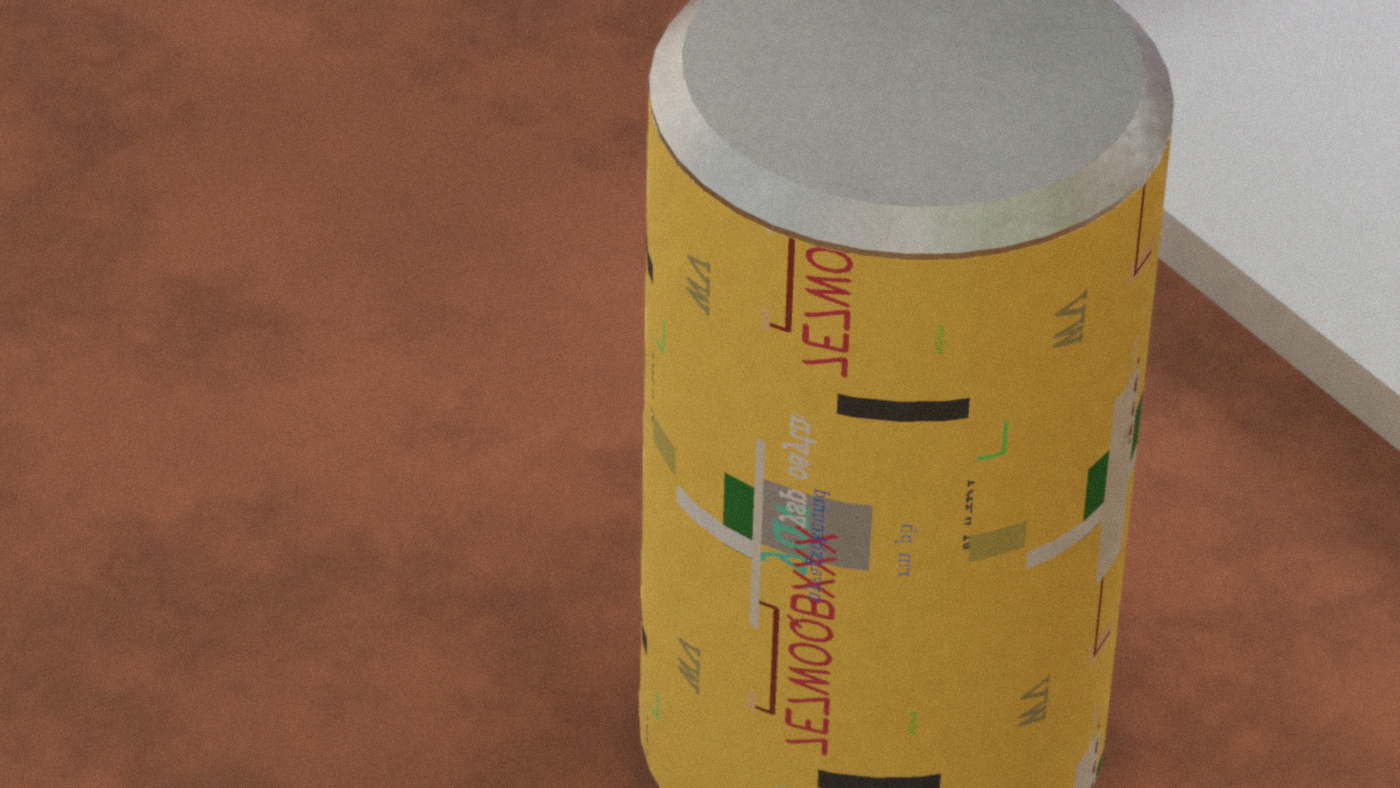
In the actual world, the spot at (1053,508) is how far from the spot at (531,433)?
136 mm
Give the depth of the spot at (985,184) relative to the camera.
About 552 mm.
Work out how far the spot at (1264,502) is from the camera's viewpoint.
Estimated at 691 mm.
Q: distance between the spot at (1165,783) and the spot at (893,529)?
I'd say 89 mm.
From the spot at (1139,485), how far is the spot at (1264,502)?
I get 19 mm.
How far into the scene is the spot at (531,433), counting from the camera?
Depth: 700 mm.
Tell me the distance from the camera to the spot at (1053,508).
Around 585 mm.
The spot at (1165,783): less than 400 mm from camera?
no
